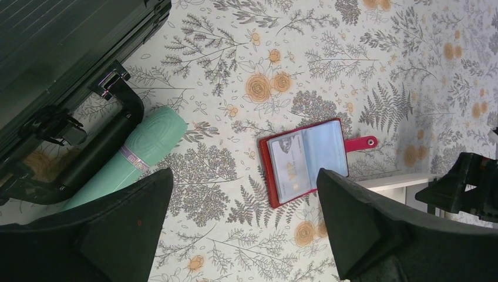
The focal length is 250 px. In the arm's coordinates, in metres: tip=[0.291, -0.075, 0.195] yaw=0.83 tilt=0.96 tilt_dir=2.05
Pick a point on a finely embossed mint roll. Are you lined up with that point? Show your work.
Finely embossed mint roll: pixel (140, 153)
Where the gripper would land, going straight down: (183, 159)
Offset right in the picture ~ -0.051 m
Offset up in the picture ~ 0.010 m
Picture right, in the arm's axes = (cos(yaw), sin(yaw)) = (cos(0.83), sin(0.83)) = (0.675, 0.738)
Picture up, in the arm's axes = (-sin(yaw), cos(yaw)) = (-0.738, 0.675)
Move = offset right * picture right + offset up * picture up = -0.051 * (0.675, 0.738) + 0.010 * (-0.738, 0.675) = (-0.042, -0.031) m
Goal = tip + move = (0.291, -0.075) + (-0.042, -0.031) = (0.249, -0.106) m
Length of the move = sqrt((-0.042)**2 + (-0.031)**2) = 0.052 m
Lined up (within 0.02 m)? 0.052 >= 0.02, so no
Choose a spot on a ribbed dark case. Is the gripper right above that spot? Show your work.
Ribbed dark case: pixel (53, 47)
Where the gripper would land, going straight down: (183, 159)
Offset right in the picture ~ -0.108 m
Offset up in the picture ~ 0.083 m
Picture right, in the arm's axes = (cos(yaw), sin(yaw)) = (cos(0.83), sin(0.83)) = (0.675, 0.738)
Picture up, in the arm's axes = (-sin(yaw), cos(yaw)) = (-0.738, 0.675)
Move = offset right * picture right + offset up * picture up = -0.108 * (0.675, 0.738) + 0.083 * (-0.738, 0.675) = (-0.134, -0.024) m
Goal = tip + move = (0.291, -0.075) + (-0.134, -0.024) = (0.157, -0.099) m
Length of the move = sqrt((-0.134)**2 + (-0.024)**2) = 0.136 m
Lined up (within 0.02 m)? 0.136 >= 0.02, so no
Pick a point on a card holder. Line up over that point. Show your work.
Card holder: pixel (303, 161)
Where the gripper would land, going straight down: (183, 159)
Offset right in the picture ~ 0.177 m
Offset up in the picture ~ -0.008 m
Picture right, in the arm's axes = (cos(yaw), sin(yaw)) = (cos(0.83), sin(0.83)) = (0.675, 0.738)
Picture up, in the arm's axes = (-sin(yaw), cos(yaw)) = (-0.738, 0.675)
Move = offset right * picture right + offset up * picture up = 0.177 * (0.675, 0.738) + (-0.008) * (-0.738, 0.675) = (0.125, 0.125) m
Goal = tip + move = (0.291, -0.075) + (0.125, 0.125) = (0.416, 0.050) m
Length of the move = sqrt(0.125**2 + 0.125**2) = 0.177 m
Lined up already (within 0.02 m)? 0.177 >= 0.02, so no
